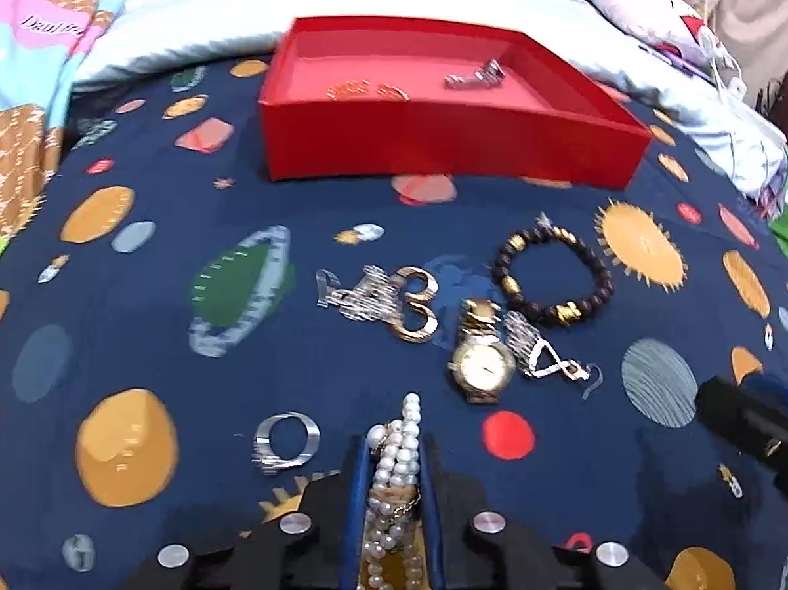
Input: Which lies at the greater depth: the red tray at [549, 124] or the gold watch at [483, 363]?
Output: the red tray
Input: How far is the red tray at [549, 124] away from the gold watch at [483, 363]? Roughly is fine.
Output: 15 centimeters
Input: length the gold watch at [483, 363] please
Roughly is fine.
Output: 4 centimeters
